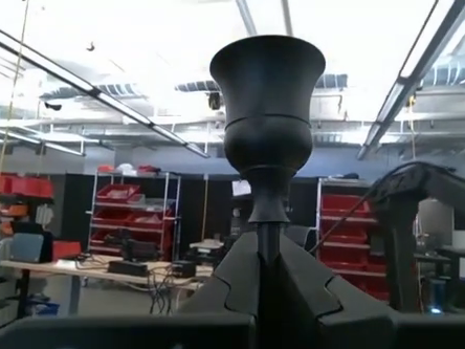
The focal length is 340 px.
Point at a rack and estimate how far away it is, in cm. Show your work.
Pixel: (125, 210)
Opposite edges: (92, 209), (178, 216)
Span in the image = sqrt((178 - 92)^2 + (216 - 209)^2) = 86 px
Real span: about 125.5 cm
Distance from the camera = focal length * real span / span in the image = 340 * 125.5 / 86 = 496.2 cm
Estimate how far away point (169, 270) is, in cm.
212.9
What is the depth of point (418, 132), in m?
4.67
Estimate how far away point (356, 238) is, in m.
4.28
